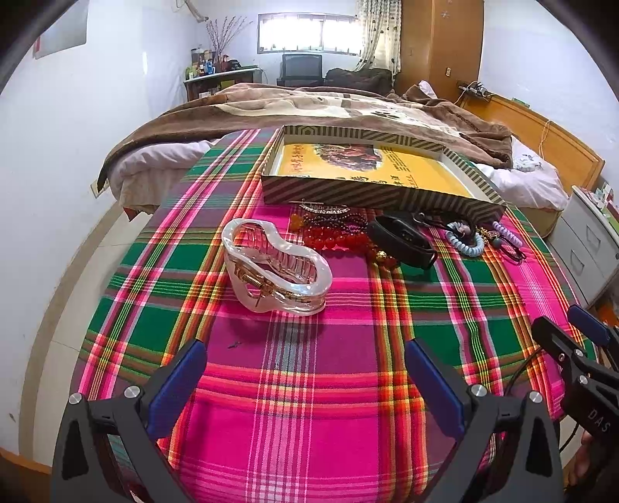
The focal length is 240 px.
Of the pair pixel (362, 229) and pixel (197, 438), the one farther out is pixel (362, 229).
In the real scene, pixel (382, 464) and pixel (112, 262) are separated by 49.9 in, point to point.
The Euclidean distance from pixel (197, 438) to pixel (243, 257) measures 4.7 in.
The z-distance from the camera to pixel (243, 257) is 5.8 in.
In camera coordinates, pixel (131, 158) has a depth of 18.3 in.
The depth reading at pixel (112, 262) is 34.3 in.
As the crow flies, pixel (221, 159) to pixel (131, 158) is 14.7 in.
